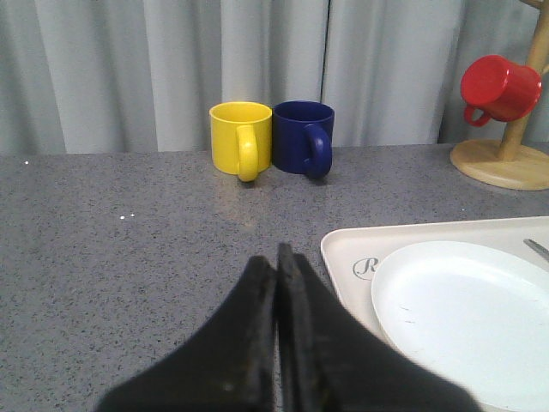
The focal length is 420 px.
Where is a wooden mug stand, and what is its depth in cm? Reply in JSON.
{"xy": [503, 163], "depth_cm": 61.7}
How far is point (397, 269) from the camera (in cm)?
41.1
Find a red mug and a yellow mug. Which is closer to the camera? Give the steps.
Red mug: pixel (502, 87), depth ~ 50.5 cm
Yellow mug: pixel (241, 124), depth ~ 56.0 cm
Compare the depths: 50.5 < 56.0
Closer: red mug
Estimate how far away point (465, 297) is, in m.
0.39
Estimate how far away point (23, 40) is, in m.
0.60
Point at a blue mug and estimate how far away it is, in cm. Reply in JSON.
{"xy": [302, 124], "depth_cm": 56.6}
